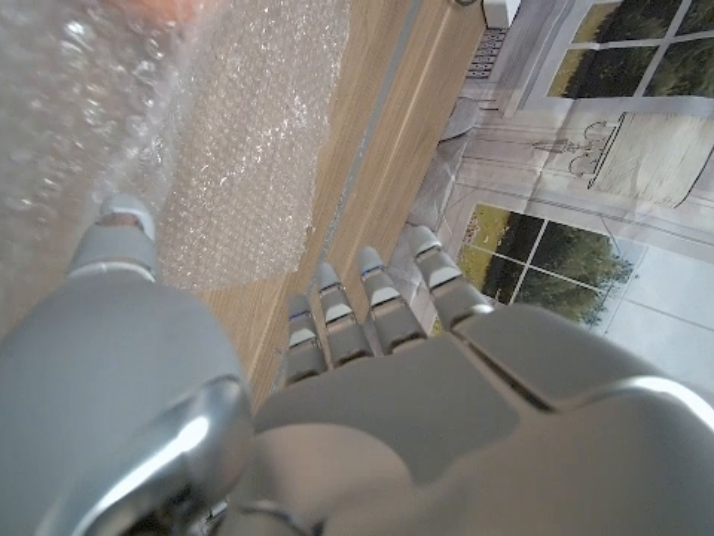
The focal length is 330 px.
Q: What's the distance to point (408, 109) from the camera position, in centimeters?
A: 59.9 centimeters.
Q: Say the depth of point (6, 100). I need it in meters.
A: 0.190 meters.
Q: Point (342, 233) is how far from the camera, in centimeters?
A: 57.9 centimeters.
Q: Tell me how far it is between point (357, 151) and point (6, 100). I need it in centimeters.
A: 40.9 centimeters.
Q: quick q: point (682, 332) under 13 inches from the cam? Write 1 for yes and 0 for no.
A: 0
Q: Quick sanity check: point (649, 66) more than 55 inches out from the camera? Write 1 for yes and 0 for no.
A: 0
